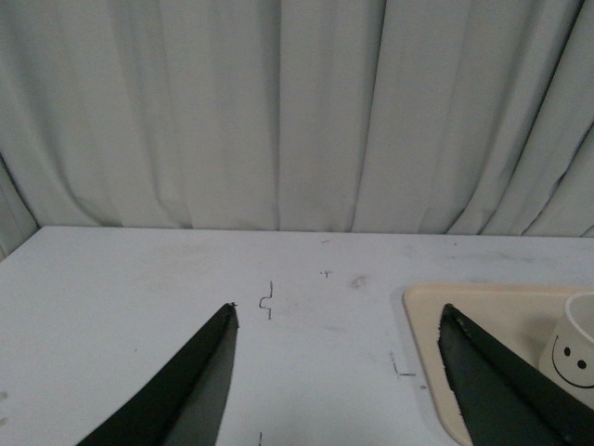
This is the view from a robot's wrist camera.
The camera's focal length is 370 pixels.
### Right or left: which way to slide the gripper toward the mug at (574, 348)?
Right

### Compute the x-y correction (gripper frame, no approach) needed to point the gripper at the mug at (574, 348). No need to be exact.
24 cm right and 19 cm down

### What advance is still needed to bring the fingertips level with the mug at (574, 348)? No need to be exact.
15 cm

